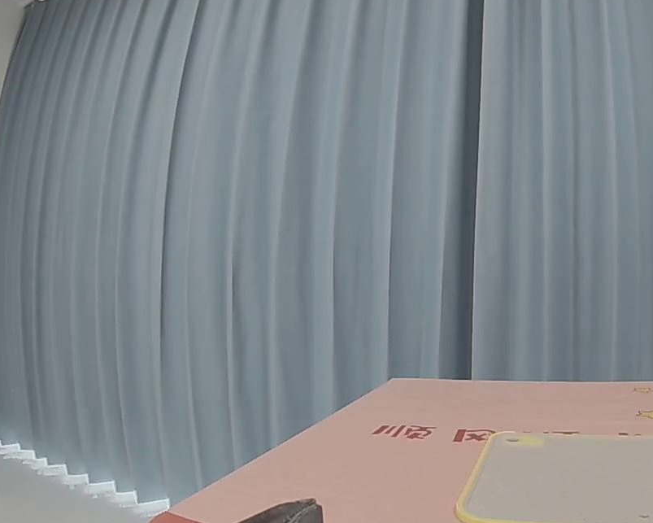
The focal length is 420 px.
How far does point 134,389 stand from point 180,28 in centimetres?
155.7

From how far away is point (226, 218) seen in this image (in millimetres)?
1641

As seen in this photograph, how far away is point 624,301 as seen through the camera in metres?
0.988

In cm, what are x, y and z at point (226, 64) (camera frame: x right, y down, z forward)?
(-44.2, -78.4, 173.3)

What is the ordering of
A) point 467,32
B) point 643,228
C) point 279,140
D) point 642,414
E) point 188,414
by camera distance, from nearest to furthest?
point 642,414
point 643,228
point 467,32
point 279,140
point 188,414

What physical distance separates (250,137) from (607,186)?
49.36 inches

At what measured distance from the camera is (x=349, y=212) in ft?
4.631

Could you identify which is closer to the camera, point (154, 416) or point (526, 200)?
point (526, 200)

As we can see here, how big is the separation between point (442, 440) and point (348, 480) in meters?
0.130

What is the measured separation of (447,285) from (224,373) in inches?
35.33

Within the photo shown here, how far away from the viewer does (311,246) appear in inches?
58.50

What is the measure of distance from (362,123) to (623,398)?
1194 millimetres

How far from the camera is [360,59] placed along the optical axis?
1456mm

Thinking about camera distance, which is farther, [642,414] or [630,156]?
[630,156]

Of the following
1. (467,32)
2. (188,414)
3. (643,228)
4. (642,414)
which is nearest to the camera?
(642,414)

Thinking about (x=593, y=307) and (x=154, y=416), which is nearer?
(x=593, y=307)

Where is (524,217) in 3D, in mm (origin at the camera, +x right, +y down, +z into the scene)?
(577, -142, 1163)

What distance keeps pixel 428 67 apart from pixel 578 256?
0.796m

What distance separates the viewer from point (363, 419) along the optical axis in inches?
20.35

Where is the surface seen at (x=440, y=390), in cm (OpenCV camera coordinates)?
(17.8, 21.2, 66.1)

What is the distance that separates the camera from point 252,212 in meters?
1.597

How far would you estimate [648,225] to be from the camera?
3.213 feet

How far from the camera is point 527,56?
3.946 ft
